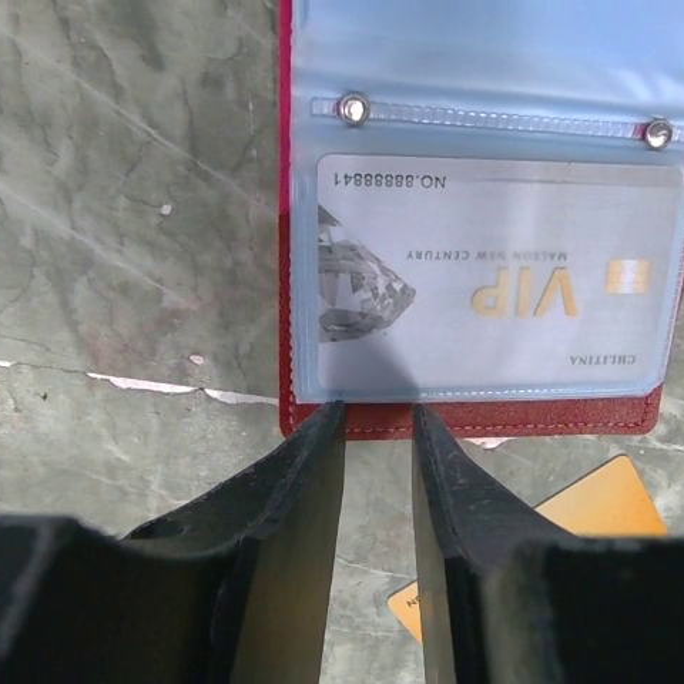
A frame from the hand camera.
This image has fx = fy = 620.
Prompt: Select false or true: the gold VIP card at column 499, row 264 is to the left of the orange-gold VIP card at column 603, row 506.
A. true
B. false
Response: A. true

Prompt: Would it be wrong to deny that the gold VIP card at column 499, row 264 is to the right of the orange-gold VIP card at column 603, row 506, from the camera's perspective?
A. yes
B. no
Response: B. no

